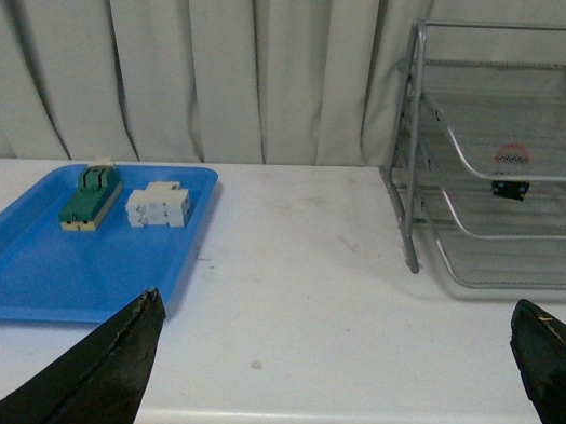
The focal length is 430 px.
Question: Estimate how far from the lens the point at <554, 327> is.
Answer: About 0.085m

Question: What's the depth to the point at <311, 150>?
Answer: About 0.746m

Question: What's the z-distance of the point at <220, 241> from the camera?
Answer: About 0.571m

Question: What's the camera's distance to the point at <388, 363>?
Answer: About 0.403m

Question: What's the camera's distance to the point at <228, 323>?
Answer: About 0.450m

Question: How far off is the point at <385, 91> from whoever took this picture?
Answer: About 0.666m

